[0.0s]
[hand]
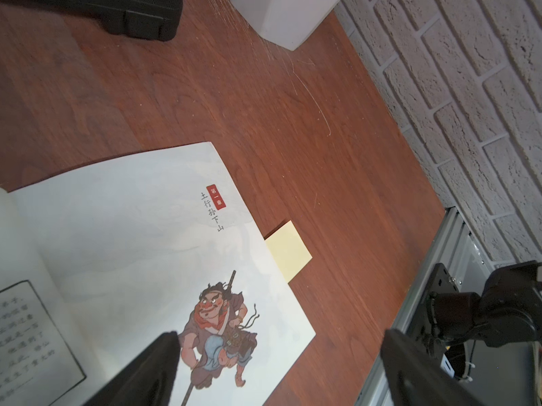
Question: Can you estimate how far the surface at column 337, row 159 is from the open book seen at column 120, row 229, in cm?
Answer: 29.7

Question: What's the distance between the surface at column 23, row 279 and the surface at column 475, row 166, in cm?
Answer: 69.6

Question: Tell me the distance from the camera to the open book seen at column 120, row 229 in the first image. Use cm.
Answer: 18.5

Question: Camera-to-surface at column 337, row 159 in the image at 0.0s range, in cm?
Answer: 35.9

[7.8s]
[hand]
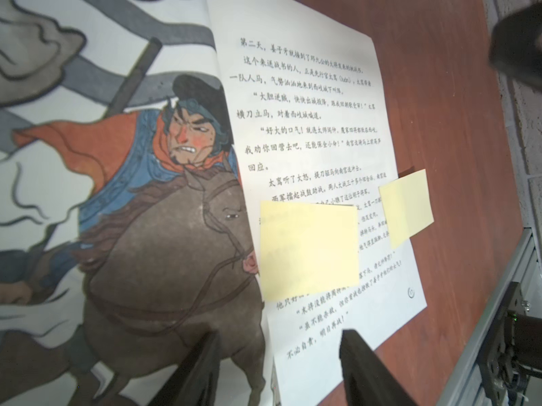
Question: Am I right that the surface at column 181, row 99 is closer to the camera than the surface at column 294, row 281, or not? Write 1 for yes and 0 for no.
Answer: 1

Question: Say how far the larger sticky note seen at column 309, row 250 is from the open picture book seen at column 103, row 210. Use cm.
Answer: 10.1

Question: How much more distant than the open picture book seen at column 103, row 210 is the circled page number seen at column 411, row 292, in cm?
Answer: 11.1

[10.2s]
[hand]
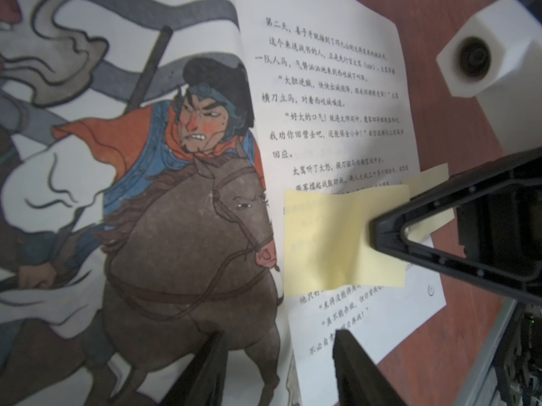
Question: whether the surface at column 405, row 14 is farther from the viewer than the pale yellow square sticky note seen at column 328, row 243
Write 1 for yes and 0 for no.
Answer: 1

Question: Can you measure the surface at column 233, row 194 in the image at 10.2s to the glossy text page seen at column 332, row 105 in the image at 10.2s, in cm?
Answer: 8.0

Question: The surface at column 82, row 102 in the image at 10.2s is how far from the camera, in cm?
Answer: 7.9

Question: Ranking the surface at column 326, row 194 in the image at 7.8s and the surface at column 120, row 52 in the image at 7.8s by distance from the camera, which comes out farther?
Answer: surface at column 326, row 194 in the image at 7.8s

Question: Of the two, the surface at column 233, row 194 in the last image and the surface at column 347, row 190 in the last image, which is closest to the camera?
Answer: surface at column 233, row 194 in the last image

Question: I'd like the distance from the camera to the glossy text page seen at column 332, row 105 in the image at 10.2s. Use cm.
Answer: 13.4

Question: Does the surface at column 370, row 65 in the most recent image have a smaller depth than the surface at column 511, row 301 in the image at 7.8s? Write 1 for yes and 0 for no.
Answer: 1

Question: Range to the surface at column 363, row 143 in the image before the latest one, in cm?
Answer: 17.3

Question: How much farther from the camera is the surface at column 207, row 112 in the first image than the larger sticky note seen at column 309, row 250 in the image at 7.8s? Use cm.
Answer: 12.6

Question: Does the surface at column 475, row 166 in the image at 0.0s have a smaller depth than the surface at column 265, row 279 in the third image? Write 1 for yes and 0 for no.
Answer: 0

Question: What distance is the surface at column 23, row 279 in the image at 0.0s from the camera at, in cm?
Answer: 15.1

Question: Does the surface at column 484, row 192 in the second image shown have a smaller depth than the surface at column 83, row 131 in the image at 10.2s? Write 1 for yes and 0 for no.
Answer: 0

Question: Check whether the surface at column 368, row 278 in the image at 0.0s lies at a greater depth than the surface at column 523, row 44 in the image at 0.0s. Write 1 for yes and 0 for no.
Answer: 0

